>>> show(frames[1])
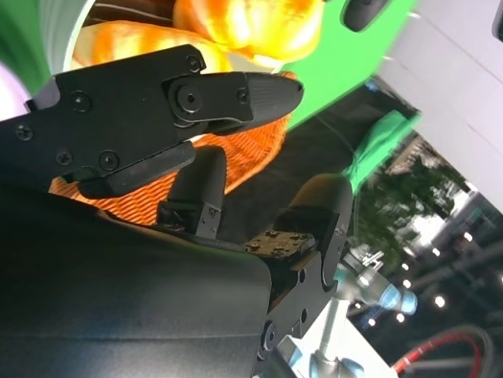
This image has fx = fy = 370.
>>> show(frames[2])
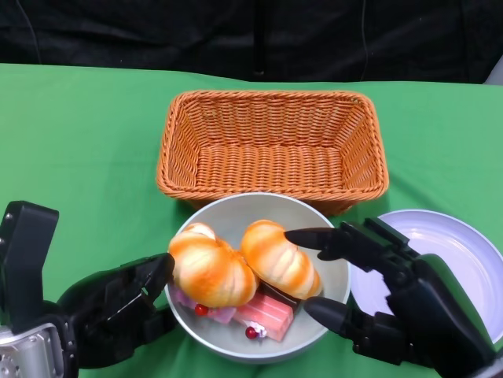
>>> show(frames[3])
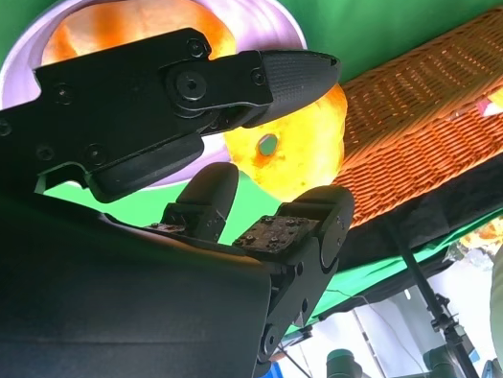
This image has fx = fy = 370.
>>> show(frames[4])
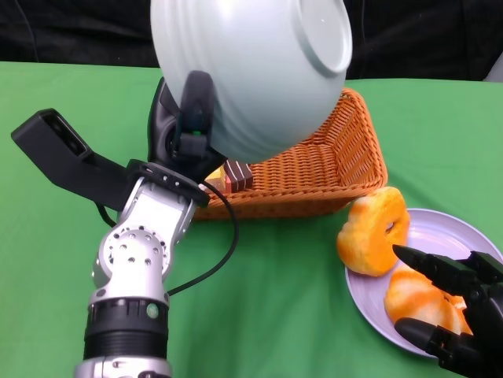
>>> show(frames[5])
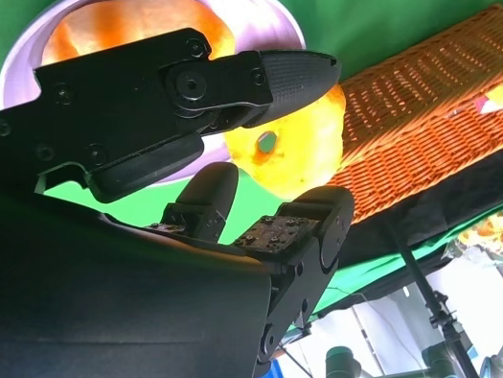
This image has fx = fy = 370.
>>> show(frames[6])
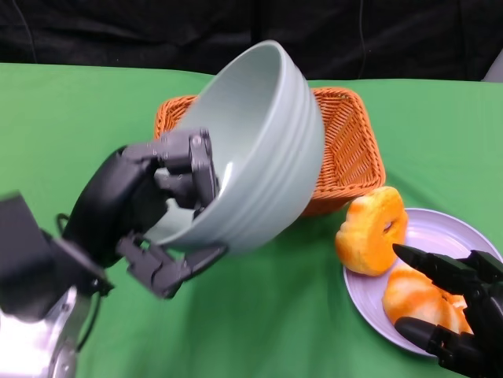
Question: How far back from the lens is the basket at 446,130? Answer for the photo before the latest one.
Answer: roughly 0.44 meters

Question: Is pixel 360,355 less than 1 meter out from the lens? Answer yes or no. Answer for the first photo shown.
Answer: no

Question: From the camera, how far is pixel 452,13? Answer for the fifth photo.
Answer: roughly 0.33 meters

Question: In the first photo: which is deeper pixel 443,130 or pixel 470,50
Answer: pixel 443,130

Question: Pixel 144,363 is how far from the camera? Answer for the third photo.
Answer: roughly 0.06 meters

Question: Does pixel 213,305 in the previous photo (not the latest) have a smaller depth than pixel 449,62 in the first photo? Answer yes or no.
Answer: yes

